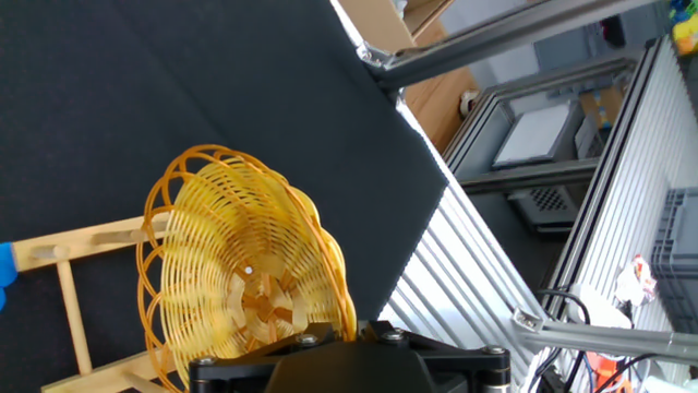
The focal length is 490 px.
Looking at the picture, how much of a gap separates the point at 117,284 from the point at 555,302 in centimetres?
88.2

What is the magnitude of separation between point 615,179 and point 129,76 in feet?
3.946

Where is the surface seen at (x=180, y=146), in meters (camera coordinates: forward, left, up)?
(0.466, 0.163, 0.053)

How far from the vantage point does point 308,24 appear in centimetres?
57.8

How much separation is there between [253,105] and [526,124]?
194.2cm

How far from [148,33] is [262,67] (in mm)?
118

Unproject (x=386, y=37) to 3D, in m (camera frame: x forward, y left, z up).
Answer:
(1.357, -0.091, 0.455)

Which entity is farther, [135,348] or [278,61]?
[278,61]

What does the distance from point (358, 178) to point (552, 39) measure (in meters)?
2.811

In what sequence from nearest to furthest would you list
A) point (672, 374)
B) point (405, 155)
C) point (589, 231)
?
point (405, 155) < point (589, 231) < point (672, 374)

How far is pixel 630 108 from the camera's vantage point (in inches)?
58.13

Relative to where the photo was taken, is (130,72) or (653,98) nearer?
(130,72)

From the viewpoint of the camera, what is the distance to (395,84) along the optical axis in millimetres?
629

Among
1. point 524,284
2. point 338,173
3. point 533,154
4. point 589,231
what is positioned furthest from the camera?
point 533,154

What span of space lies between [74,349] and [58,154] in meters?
0.157

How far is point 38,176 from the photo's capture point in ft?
1.275

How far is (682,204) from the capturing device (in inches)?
59.01

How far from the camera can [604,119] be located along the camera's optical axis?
2.881 metres

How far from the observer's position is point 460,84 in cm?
246.3

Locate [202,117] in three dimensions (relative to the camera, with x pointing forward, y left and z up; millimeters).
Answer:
(482, 148, 84)

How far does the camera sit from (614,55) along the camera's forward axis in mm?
2109

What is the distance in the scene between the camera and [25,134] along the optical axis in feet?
1.263

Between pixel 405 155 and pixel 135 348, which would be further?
pixel 405 155
